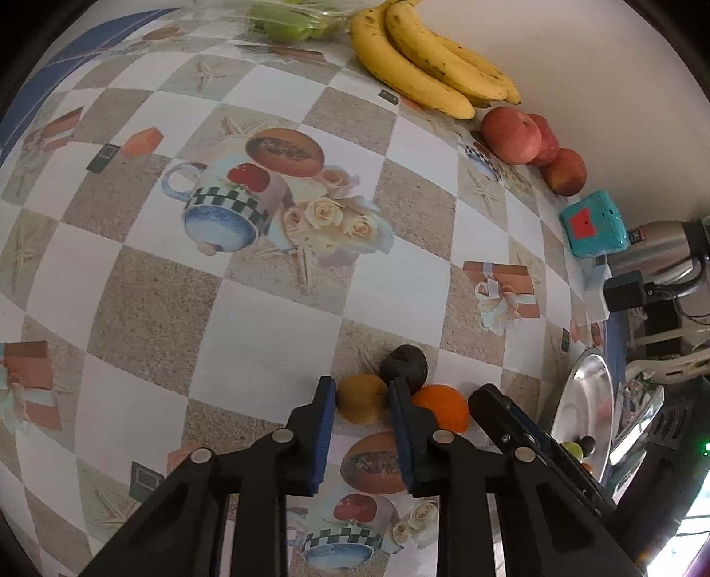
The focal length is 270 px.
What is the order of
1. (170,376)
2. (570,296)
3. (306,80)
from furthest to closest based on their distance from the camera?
(570,296)
(306,80)
(170,376)

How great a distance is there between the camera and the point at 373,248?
0.159 meters

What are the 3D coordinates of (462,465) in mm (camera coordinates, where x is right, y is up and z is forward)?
(29, -43, 64)

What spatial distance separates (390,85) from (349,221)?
17.9 cm

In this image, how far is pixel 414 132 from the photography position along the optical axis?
7.67 inches

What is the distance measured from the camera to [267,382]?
12.4 cm

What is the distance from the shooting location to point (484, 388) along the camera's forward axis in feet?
0.495

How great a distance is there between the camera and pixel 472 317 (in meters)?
0.182

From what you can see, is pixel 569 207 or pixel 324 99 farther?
pixel 569 207

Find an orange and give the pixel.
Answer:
(442,408)

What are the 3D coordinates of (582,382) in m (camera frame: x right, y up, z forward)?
(0.274, -0.086, 0.243)

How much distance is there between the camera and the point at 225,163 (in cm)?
13.2

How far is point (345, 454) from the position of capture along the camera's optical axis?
13.2 centimetres

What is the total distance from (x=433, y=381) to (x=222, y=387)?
120 millimetres

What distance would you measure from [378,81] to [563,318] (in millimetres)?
317

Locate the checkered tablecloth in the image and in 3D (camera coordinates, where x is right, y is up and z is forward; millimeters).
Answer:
(249, 320), at (-54, -4, 126)

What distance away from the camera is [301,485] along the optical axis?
6.5cm

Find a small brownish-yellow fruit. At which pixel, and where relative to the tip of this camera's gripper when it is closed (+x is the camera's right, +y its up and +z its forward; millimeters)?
(360,398), offset (1, -5, -10)

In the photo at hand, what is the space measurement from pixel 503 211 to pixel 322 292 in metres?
0.197

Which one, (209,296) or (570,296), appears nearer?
(209,296)
